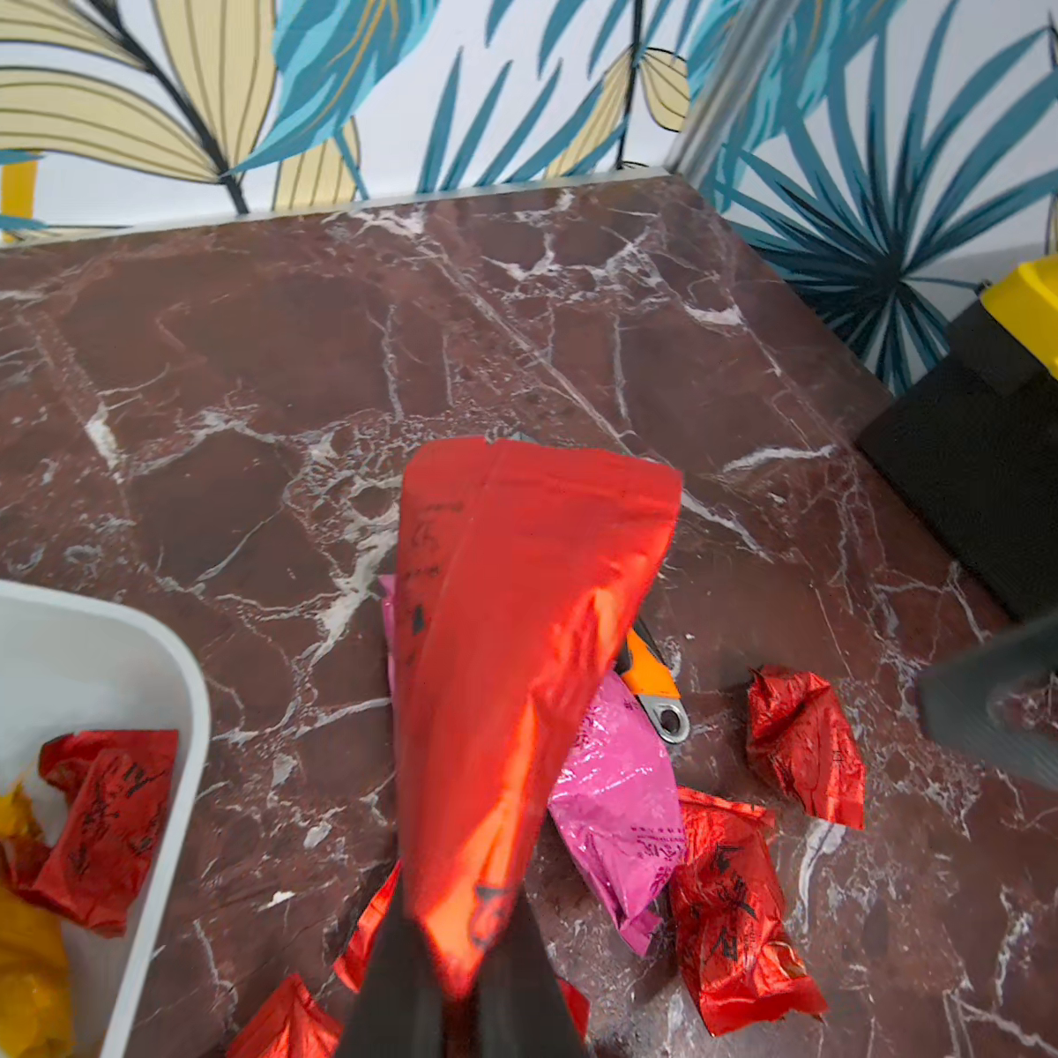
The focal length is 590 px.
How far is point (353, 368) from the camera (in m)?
0.41
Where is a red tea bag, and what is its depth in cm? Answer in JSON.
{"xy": [112, 769], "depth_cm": 23.5}
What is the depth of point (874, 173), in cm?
57.5
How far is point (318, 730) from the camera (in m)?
0.29
